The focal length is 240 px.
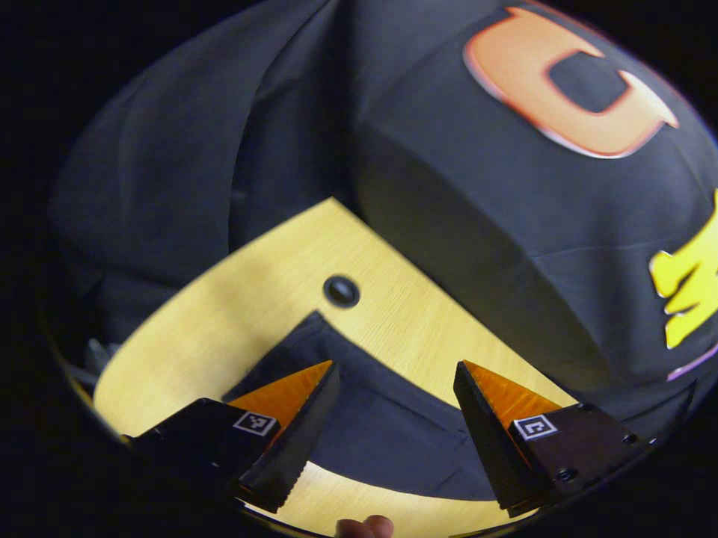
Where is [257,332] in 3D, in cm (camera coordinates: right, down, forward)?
(-11.5, 7.7, 24.0)

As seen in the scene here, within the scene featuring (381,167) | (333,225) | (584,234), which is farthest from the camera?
(333,225)

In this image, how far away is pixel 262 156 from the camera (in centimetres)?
40.5

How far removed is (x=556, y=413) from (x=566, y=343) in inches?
16.59

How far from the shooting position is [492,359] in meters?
0.37

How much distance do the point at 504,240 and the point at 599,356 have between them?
0.39 m

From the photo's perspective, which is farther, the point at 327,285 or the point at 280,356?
the point at 327,285

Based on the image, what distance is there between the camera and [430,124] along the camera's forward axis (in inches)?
9.25

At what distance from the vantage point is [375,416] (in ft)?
0.74

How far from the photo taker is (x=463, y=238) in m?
0.32

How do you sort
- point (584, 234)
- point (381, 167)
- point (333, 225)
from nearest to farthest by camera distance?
point (584, 234)
point (381, 167)
point (333, 225)

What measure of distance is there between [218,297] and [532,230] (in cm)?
39.7

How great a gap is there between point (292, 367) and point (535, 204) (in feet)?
1.17

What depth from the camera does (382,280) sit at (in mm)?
362

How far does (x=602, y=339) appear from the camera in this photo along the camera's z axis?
0.25 meters

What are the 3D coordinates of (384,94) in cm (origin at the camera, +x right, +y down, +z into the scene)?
(1.7, -25.7, 23.2)

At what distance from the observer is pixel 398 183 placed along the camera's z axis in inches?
12.47

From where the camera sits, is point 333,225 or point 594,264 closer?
point 594,264

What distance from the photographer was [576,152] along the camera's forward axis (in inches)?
6.23

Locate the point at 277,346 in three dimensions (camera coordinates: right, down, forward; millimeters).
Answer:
(-90, 92, 235)

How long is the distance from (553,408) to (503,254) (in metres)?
0.28

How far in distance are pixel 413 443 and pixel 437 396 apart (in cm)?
8.8

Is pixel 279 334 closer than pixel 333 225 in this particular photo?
Yes
